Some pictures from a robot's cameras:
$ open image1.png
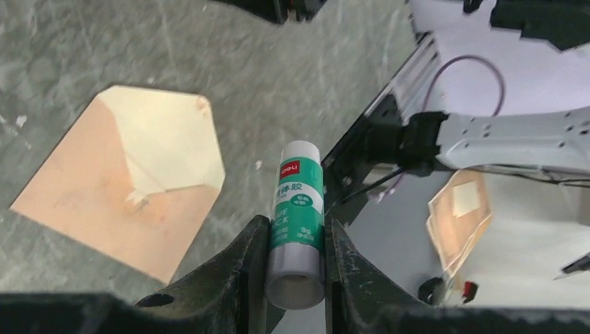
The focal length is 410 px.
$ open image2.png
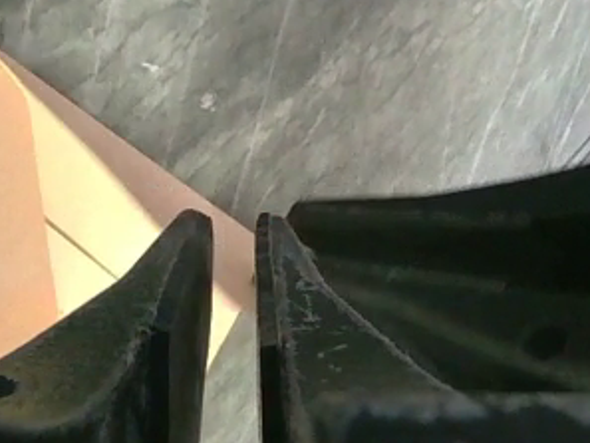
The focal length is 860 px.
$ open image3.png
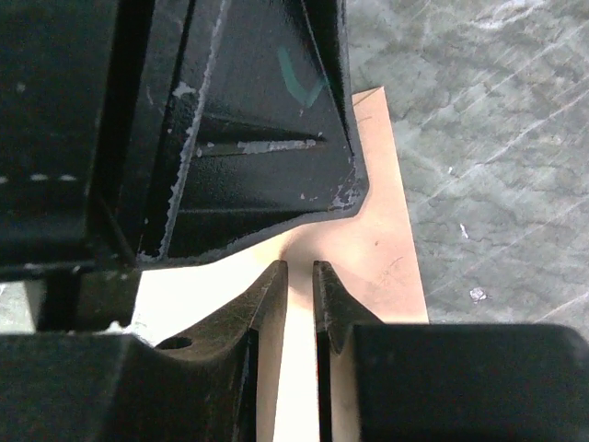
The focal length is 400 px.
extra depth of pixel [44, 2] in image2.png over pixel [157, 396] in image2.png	9.8 centimeters.
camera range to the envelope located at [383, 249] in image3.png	14.8 centimeters.
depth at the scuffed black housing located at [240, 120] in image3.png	8.3 centimeters.
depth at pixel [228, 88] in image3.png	7.7 centimeters.
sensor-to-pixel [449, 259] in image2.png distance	21.4 centimeters.
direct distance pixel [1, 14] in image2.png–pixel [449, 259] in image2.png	11.9 centimeters.
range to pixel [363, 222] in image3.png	14.4 centimeters.
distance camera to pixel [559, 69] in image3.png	11.9 centimeters.
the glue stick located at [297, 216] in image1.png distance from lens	13.7 centimeters.
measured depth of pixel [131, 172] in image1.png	38.4 centimeters.
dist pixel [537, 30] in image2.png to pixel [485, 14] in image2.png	8.3 centimeters.
